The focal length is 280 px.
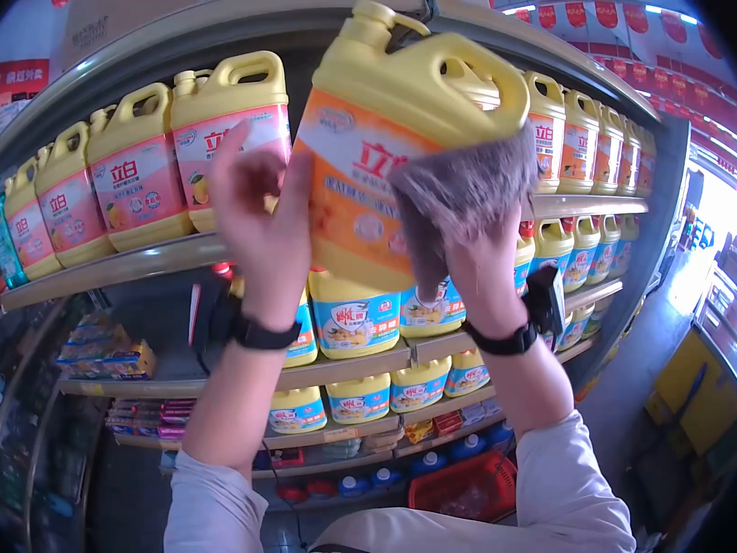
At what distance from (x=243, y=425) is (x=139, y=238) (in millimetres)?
291

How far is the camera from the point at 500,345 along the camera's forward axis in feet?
0.745

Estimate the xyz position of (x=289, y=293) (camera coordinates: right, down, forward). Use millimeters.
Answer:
(-63, 13, 217)

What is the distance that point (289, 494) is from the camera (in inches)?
35.19

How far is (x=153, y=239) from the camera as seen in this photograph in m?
0.304

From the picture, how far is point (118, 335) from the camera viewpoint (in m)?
0.455

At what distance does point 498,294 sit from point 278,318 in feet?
0.576

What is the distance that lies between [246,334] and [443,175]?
19.1 centimetres

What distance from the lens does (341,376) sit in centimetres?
55.0

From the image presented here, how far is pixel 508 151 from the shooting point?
143mm

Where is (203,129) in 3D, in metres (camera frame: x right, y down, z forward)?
(-0.184, -0.168, 0.247)

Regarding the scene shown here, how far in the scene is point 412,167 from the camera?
0.148m

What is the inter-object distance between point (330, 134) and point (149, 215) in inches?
10.97

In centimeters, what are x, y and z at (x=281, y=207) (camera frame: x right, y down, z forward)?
(-6.0, -4.8, 18.8)

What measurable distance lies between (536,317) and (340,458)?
0.843 m

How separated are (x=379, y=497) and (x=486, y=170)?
147.0 cm

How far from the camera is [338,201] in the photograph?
0.657ft

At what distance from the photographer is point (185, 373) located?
46.4cm
